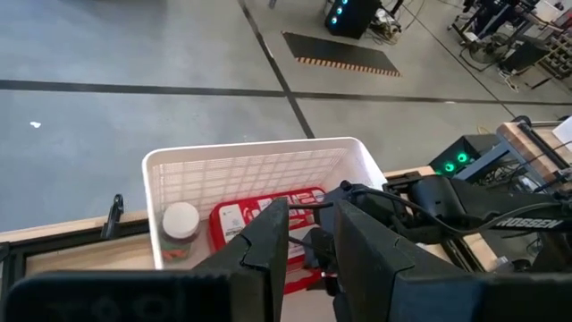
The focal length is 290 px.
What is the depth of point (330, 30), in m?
3.447
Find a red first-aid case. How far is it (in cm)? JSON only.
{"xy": [233, 214], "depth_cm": 49.8}
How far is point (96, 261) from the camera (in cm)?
44.5
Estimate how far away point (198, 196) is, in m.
0.460
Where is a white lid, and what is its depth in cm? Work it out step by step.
Position in the image: (181, 214)
Endpoints: (180, 202), (180, 238)
Span in pixels = 238 − 202 = 36 px
Actual span ≈ 5.3 cm
Distance from the camera = focal length × actual span ÷ span in pixels = 290 × 5.3 ÷ 36 = 42.7 cm
